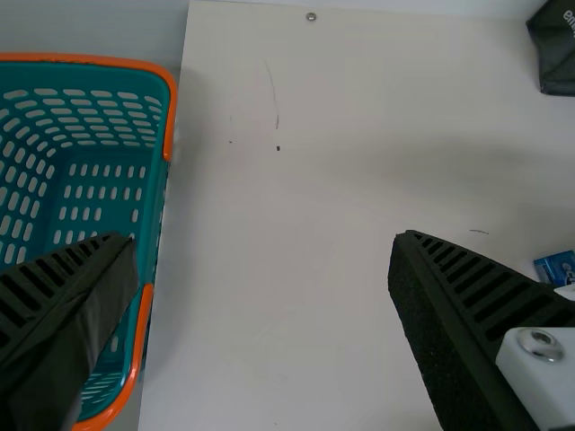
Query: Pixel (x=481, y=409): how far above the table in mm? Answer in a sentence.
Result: Measured up from the table, pixel (x=481, y=409) is at 317 mm.
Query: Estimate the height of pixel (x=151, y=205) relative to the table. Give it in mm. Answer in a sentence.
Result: Relative to the table, the height of pixel (x=151, y=205) is 66 mm.
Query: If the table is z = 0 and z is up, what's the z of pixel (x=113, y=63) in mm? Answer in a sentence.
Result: Relative to the table, the height of pixel (x=113, y=63) is 47 mm.
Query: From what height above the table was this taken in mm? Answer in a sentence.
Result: The lens's height over the table is 385 mm.
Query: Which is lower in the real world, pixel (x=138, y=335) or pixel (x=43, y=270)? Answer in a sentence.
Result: Of pixel (x=138, y=335) and pixel (x=43, y=270), pixel (x=138, y=335) is lower.
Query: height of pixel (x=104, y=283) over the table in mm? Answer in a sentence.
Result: Measured up from the table, pixel (x=104, y=283) is at 291 mm.
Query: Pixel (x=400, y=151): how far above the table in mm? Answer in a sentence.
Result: Pixel (x=400, y=151) is 0 mm above the table.
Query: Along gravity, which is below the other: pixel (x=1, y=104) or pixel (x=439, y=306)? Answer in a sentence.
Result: Of pixel (x=1, y=104) and pixel (x=439, y=306), pixel (x=1, y=104) is lower.
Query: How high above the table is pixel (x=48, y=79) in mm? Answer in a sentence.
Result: Relative to the table, the height of pixel (x=48, y=79) is 21 mm.
